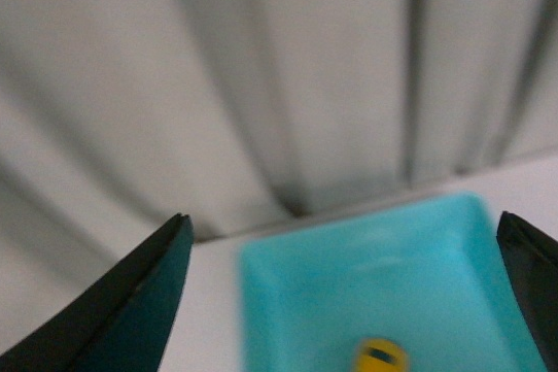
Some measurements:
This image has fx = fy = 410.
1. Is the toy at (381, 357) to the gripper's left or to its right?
Right
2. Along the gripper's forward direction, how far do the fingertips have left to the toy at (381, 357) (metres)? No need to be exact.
About 0.15m
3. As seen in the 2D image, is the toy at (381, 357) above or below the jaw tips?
Below
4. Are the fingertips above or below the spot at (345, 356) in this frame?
Above
